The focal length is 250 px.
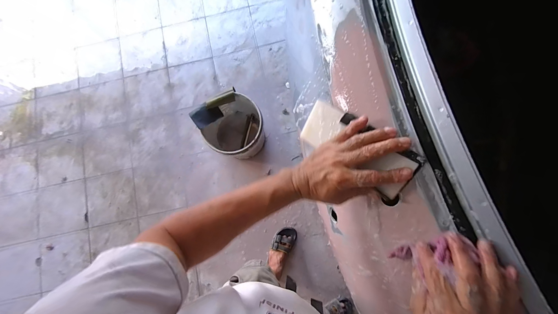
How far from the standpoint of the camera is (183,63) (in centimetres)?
158.6

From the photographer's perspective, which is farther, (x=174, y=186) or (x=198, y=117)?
(x=174, y=186)

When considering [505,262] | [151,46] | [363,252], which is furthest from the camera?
[151,46]

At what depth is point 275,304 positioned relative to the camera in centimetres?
40.8

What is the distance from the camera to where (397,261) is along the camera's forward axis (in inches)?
15.20

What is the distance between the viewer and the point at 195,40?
5.278 feet

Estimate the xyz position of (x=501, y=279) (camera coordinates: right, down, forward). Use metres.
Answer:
(0.260, 0.143, 0.293)

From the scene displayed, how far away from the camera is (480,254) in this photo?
308 millimetres

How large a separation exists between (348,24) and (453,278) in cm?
40.5

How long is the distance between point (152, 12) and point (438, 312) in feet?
6.791

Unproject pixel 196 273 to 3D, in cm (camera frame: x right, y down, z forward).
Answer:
(-43.9, 62.5, 134.1)

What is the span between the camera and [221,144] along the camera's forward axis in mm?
1391

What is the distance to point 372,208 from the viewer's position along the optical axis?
1.318 ft

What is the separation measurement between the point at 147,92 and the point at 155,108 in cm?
11.8

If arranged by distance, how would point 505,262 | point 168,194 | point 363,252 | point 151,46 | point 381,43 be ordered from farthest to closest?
point 151,46 > point 168,194 > point 363,252 > point 381,43 > point 505,262

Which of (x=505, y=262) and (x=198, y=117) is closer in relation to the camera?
(x=505, y=262)

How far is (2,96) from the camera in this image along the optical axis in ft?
5.461

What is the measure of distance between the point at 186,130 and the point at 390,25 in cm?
136.3

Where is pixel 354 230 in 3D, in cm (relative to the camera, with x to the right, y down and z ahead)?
(14.3, 13.8, 47.3)

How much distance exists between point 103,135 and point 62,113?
31.3cm

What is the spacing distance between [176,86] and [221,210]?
4.581ft

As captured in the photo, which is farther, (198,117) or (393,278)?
(198,117)

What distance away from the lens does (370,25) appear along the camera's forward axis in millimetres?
407
